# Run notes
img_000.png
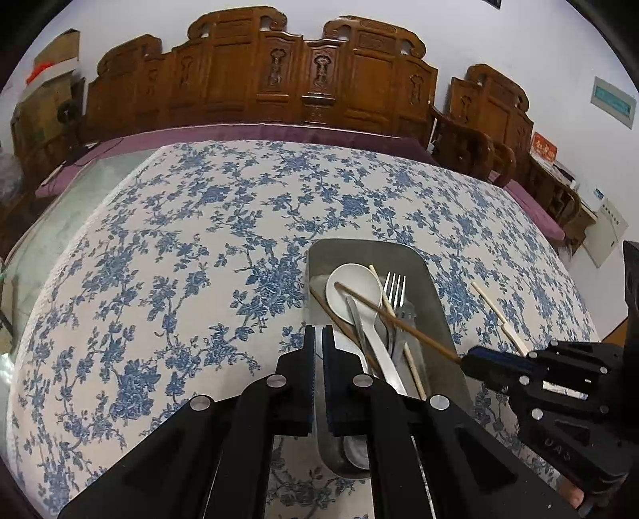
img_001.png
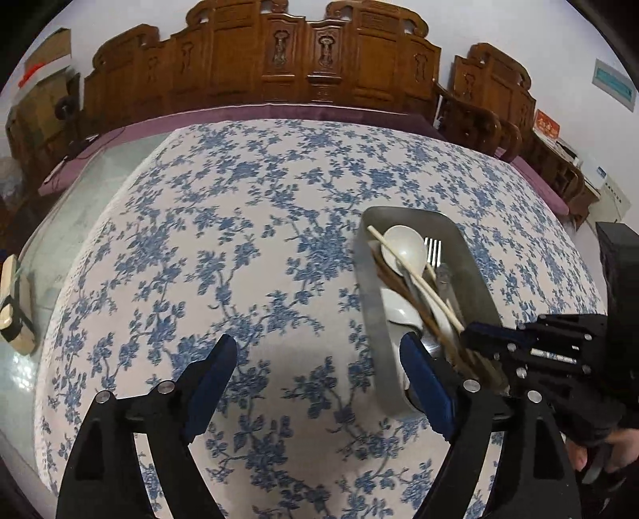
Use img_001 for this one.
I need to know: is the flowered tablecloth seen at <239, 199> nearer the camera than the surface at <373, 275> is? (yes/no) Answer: no
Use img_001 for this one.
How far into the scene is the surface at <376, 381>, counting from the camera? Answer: ~198mm
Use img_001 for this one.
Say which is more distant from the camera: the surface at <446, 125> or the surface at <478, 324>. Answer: the surface at <446, 125>
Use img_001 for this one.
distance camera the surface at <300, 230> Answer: ~297mm
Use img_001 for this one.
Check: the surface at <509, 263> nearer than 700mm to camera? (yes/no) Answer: yes
